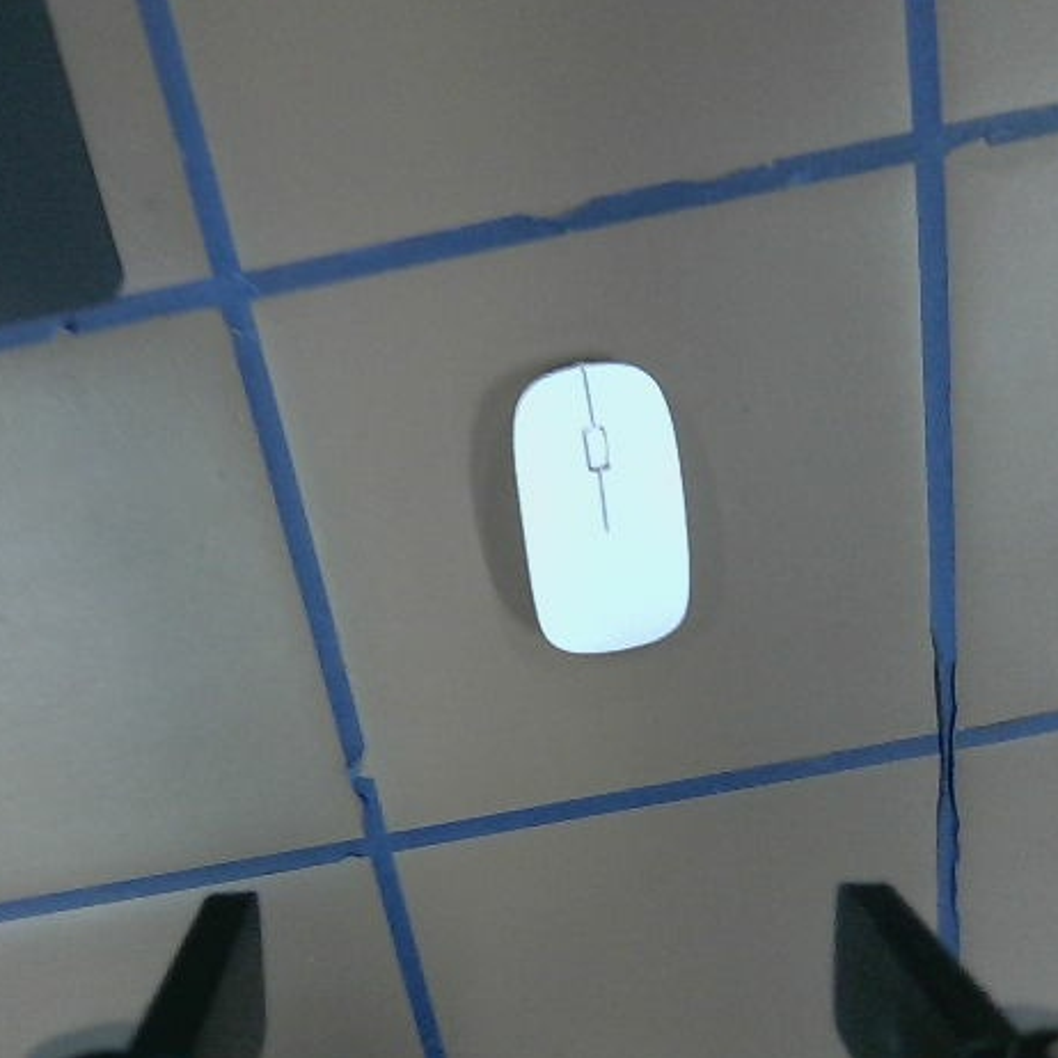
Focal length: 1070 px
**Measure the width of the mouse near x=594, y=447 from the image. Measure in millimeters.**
59 millimeters

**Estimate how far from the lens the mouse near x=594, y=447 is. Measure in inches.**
14.8 inches

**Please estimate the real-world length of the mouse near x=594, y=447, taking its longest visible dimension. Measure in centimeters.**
11.0 centimeters

